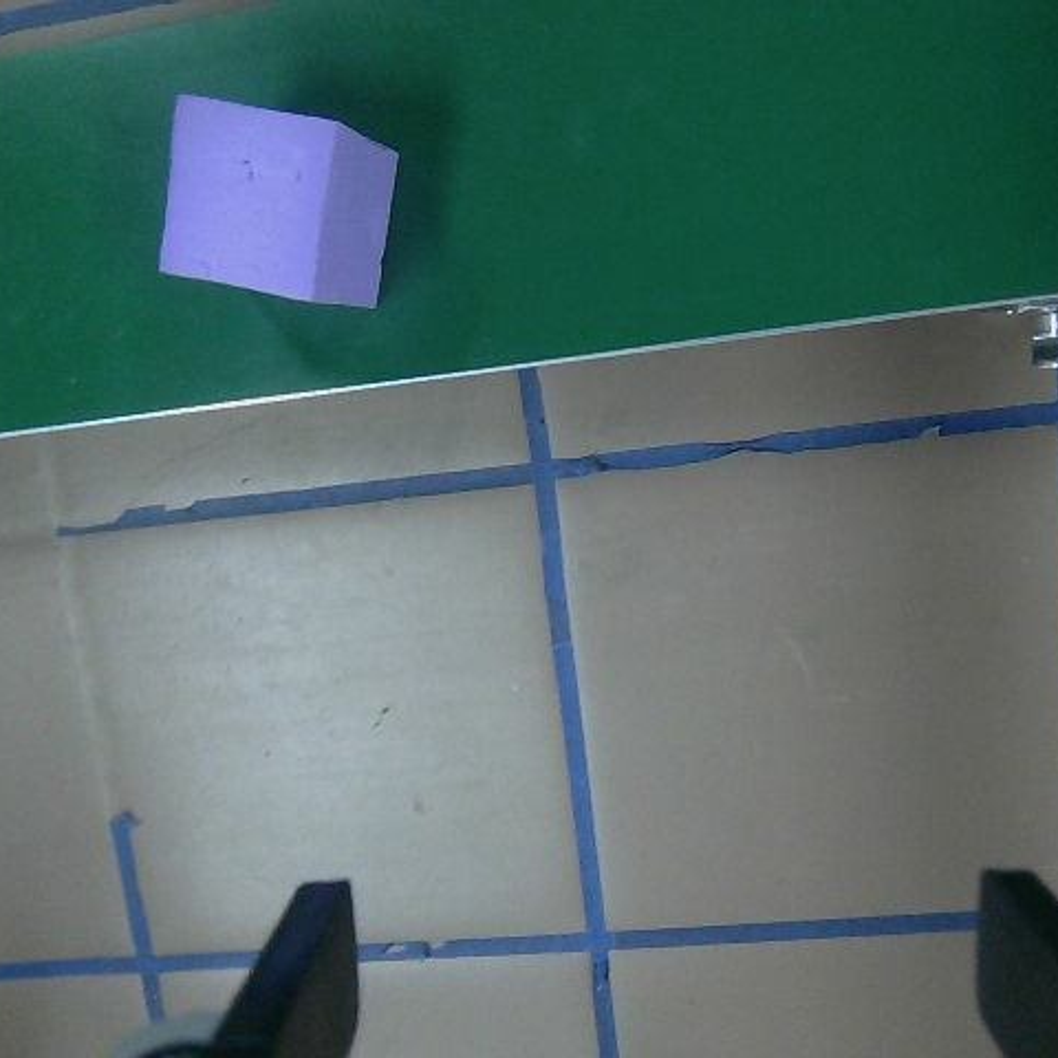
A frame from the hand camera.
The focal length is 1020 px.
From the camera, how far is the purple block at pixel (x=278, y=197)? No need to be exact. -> 36 centimetres
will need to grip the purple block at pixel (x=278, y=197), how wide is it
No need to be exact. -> 8 centimetres
